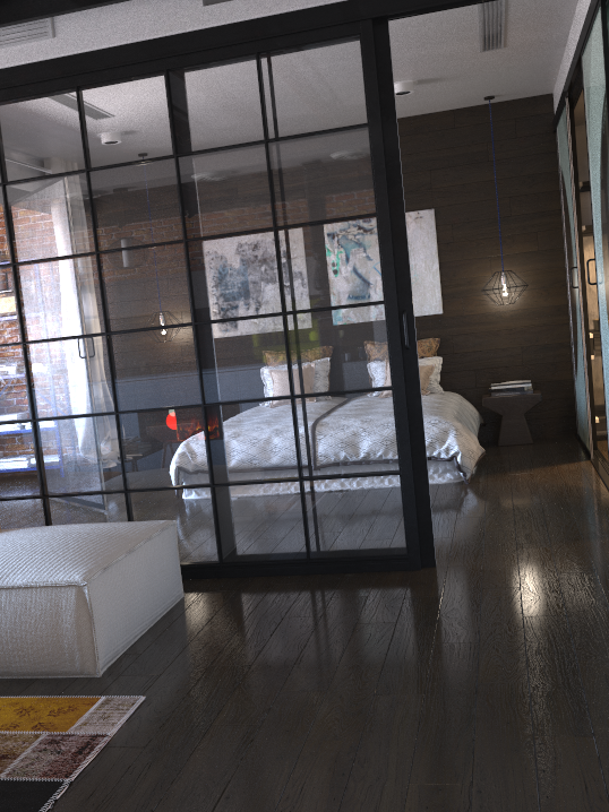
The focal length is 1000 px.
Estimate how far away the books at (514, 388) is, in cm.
807.7
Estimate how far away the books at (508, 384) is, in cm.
807.6
